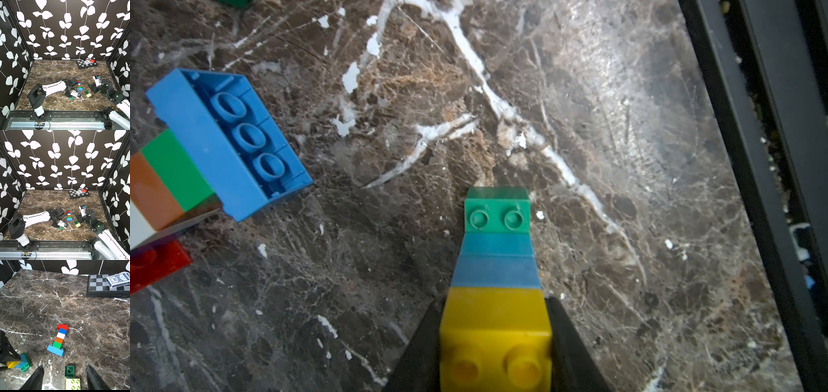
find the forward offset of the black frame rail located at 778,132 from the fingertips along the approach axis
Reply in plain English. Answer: 6.3 cm along the approach axis.
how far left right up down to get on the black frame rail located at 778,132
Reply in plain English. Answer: Go 14.5 cm right and 3.7 cm up.
